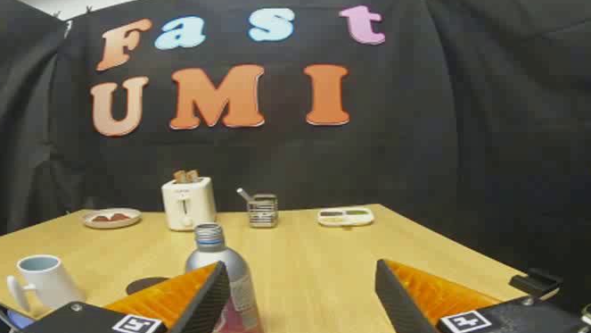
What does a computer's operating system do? It manages the computer's hardware and lets other programs run on it.
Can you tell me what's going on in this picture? A gripper with orange-lined fingers faces a wooden table holding a bottle, a mug, a toaster and a few other items, with large letters on a dark curtain behind.
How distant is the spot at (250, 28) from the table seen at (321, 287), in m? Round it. 1.05
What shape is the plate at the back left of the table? The plate is round.
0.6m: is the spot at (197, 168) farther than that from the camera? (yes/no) Yes.
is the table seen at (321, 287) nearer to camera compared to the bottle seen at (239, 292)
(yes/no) No.
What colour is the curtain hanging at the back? Black.
